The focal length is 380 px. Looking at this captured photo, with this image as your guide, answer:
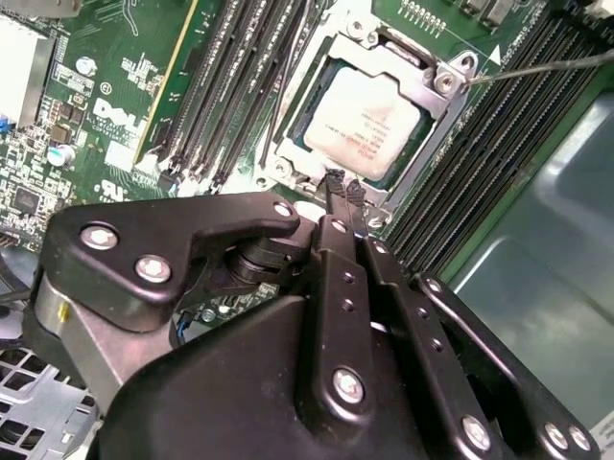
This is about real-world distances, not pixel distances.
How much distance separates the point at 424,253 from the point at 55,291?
174 millimetres

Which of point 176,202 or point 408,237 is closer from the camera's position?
point 176,202

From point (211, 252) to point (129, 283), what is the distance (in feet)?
0.11

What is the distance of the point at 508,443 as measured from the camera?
3.23 inches

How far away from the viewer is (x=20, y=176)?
18.9 cm

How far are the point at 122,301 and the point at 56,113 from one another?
154 millimetres

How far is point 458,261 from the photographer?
207mm

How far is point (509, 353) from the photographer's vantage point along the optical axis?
10.3 centimetres

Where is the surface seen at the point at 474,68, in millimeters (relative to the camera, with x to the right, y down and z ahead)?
(76, -71, 169)

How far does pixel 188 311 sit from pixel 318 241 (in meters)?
0.14

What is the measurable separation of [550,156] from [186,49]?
0.570 ft

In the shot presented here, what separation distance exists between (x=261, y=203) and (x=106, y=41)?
0.12m

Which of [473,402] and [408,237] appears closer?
[473,402]

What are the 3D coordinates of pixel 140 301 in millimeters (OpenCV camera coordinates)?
(-28, 13, 65)

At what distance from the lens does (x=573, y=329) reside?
13.8 cm

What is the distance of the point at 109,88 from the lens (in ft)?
0.56

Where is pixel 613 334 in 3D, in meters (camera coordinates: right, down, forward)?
(0.103, 0.036, 0.125)

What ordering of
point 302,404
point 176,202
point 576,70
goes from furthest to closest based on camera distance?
point 576,70 → point 176,202 → point 302,404

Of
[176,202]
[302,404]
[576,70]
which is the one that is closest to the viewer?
[302,404]

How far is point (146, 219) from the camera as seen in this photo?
0.08 meters

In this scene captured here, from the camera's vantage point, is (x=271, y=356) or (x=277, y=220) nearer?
(x=271, y=356)

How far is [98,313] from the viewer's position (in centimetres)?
6.8

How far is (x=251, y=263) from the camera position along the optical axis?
0.11 m
